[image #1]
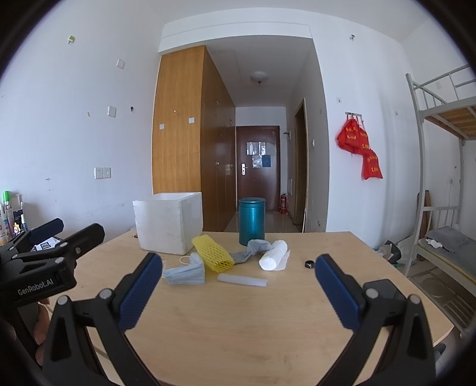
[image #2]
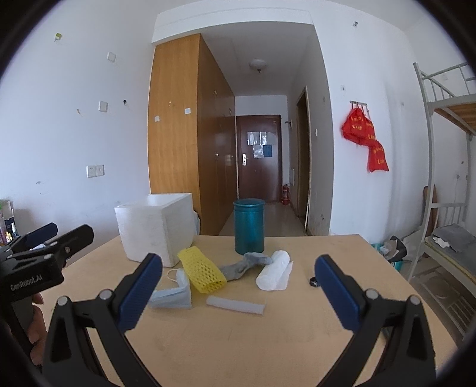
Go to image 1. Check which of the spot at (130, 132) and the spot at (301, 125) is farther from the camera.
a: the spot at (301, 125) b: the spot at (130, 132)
a: the spot at (301, 125)
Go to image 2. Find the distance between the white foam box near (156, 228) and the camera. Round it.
0.4 m.
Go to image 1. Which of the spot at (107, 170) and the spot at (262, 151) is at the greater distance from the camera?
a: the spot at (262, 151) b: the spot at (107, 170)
a: the spot at (262, 151)
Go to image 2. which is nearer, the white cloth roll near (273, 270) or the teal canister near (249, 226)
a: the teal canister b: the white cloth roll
b: the white cloth roll
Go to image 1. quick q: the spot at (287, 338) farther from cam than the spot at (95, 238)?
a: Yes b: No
a: Yes
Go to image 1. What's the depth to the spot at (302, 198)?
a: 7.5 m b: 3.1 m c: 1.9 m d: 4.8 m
b: 3.1 m
